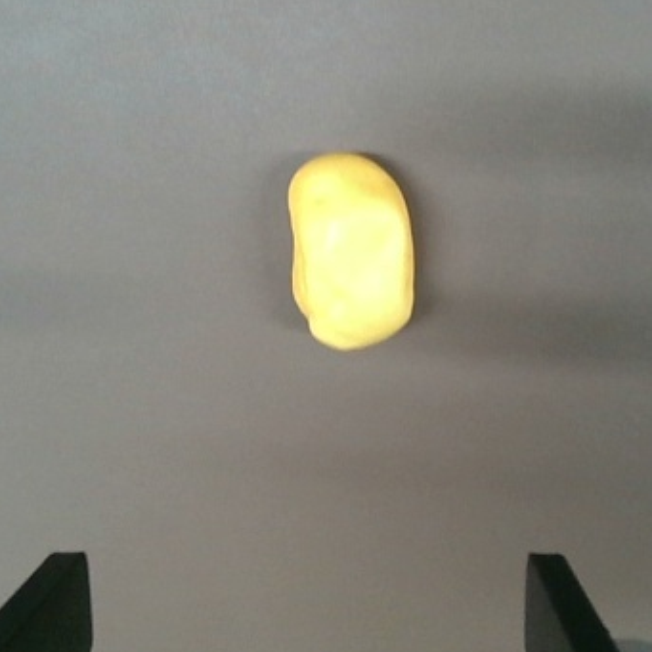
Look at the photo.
The potato — how wide is it in reality? 2.1in
Compute the real length of the potato. 3.5in
How far is the potato from where the picture was taken? 12.6in
